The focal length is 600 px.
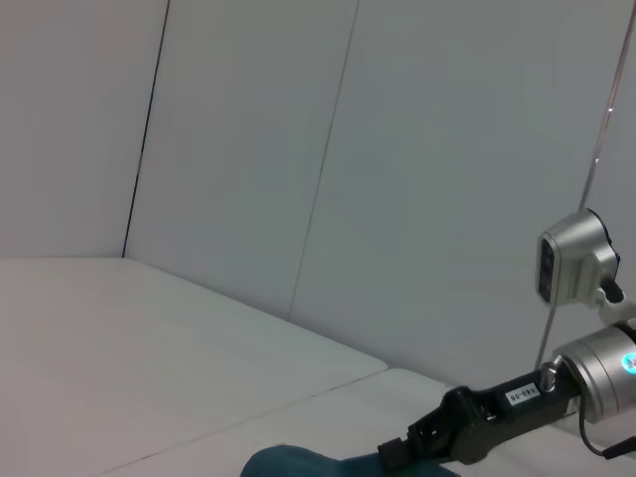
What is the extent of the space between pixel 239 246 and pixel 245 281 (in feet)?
0.20

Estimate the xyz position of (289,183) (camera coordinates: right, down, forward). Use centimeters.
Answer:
(-3.6, -9.7, 99.0)

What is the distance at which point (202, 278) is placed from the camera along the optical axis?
1.08 m

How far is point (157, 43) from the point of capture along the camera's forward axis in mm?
1111

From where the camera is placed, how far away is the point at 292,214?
0.99 metres

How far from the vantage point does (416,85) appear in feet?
2.88

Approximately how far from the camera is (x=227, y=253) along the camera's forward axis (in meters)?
1.06

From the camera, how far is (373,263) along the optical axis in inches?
36.04

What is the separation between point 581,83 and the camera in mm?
764

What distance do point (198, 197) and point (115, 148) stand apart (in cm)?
17.3

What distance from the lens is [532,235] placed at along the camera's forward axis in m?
0.80

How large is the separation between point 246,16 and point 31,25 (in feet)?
1.10

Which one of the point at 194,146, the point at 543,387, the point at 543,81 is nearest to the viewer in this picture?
the point at 543,387

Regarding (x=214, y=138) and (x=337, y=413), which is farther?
(x=214, y=138)

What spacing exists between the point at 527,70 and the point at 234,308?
56.0cm

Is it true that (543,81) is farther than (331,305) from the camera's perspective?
No

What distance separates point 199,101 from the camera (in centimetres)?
108.2

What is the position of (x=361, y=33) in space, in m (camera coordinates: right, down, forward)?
(0.076, -0.318, 0.923)

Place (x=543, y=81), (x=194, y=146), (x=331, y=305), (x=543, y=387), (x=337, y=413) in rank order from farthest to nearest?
(x=194, y=146)
(x=331, y=305)
(x=543, y=81)
(x=337, y=413)
(x=543, y=387)

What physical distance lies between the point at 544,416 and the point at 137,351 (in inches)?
17.80

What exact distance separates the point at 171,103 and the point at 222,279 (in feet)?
1.11

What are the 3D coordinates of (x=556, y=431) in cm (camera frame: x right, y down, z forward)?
(30.6, 23.7, 76.5)

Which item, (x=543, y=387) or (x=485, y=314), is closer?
(x=543, y=387)
